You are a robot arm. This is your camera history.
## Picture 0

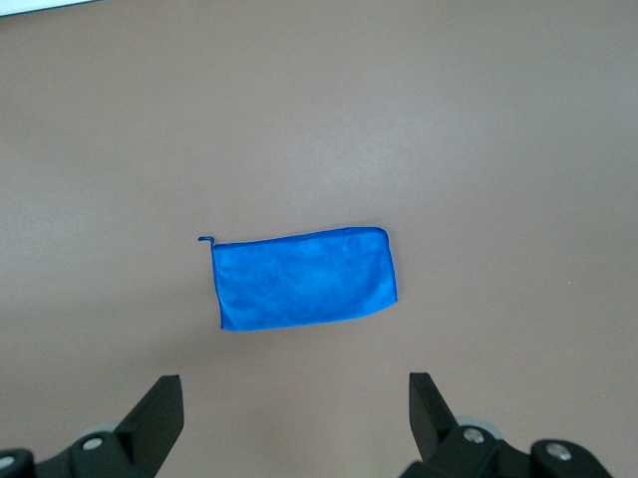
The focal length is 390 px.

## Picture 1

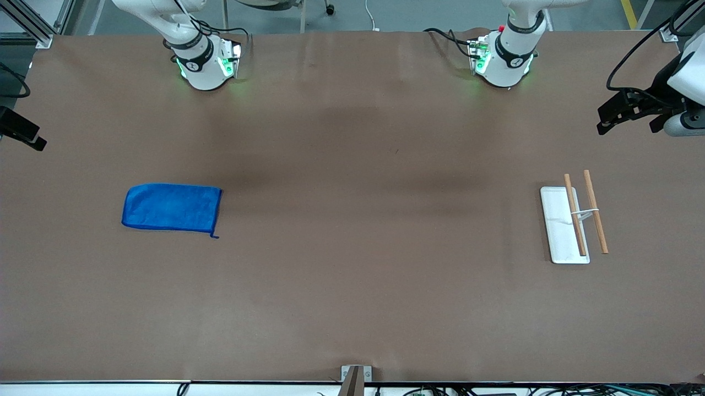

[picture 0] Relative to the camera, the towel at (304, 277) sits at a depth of 63.5 cm.
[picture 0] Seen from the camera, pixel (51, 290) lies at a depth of 63.6 cm.
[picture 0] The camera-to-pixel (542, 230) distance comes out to 63.0 cm.
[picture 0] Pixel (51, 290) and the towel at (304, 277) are 42.3 cm apart.
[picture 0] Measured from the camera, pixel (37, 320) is 64.1 cm away.
